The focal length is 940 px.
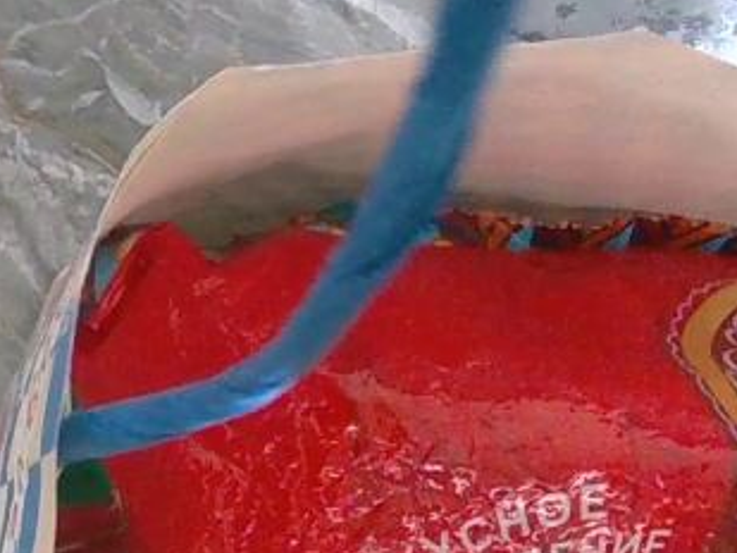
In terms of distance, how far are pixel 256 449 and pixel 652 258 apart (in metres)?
0.117

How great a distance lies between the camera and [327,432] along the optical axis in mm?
167

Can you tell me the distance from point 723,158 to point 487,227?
0.054m

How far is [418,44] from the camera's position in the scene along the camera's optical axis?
0.495 m

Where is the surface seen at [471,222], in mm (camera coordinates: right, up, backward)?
(23, 12, -226)

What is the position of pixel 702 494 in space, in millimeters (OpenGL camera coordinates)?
(63, -42, -183)

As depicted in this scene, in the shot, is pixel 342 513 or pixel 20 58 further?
pixel 20 58

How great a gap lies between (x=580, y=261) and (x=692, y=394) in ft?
0.152

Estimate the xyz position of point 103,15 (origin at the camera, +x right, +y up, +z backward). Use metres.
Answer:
(-0.113, 0.111, -0.394)

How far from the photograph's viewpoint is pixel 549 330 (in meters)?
0.195

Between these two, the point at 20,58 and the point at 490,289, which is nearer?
the point at 490,289

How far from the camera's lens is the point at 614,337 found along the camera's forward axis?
20.0cm

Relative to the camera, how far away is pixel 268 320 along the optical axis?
0.169 m

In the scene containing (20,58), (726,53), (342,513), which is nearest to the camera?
(342,513)

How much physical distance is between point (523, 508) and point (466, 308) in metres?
0.041

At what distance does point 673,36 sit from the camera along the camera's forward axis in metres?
0.558

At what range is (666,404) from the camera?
0.187m

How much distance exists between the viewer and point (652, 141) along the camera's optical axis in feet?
0.714

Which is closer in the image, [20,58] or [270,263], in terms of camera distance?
[270,263]

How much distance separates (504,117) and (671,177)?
48 millimetres

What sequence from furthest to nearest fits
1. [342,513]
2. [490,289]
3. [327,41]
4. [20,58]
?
[327,41], [20,58], [490,289], [342,513]

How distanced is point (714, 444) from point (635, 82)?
0.073m

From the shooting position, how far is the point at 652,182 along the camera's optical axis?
9.25 inches
